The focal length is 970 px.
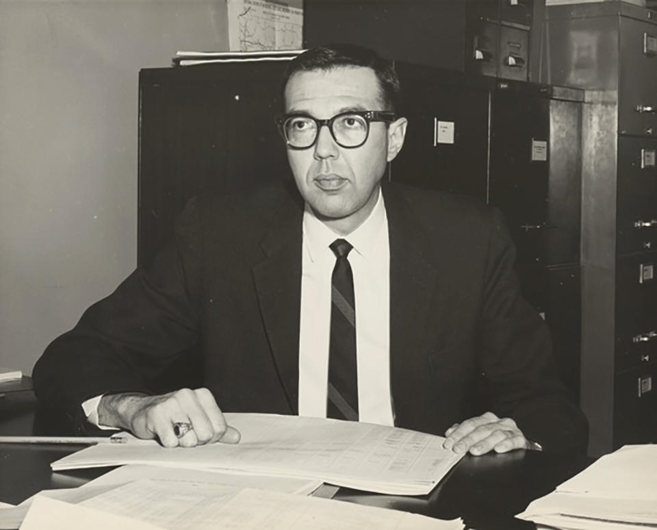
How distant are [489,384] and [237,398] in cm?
50

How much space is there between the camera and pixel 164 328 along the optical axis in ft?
6.44

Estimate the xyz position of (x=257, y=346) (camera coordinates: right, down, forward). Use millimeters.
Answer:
(-141, 162, 1916)

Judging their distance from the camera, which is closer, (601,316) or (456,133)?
(456,133)

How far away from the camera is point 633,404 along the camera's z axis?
12.9 ft

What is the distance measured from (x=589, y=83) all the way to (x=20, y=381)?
276cm

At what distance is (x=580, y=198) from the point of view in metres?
3.80

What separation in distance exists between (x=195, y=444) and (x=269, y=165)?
117cm

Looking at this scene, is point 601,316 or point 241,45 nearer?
point 241,45

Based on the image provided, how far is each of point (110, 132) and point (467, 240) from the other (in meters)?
1.12

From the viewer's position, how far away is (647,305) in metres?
4.00

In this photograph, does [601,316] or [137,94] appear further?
[601,316]

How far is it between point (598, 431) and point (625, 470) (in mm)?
2763

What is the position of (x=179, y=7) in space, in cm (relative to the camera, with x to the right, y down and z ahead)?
(-44, -75, 282)

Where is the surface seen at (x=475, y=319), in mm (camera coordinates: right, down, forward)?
(292, 108, 1922)

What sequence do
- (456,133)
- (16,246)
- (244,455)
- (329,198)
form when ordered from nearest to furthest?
(244,455) → (329,198) → (16,246) → (456,133)

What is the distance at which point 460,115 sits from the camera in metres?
2.84

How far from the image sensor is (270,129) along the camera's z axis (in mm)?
2369

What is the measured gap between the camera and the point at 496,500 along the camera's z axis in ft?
3.76

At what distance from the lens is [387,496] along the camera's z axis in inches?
45.0

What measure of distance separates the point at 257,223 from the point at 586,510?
1.11m

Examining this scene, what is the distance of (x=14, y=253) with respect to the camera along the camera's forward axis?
2.37 metres

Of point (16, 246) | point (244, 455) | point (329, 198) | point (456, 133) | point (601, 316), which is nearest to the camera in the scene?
point (244, 455)
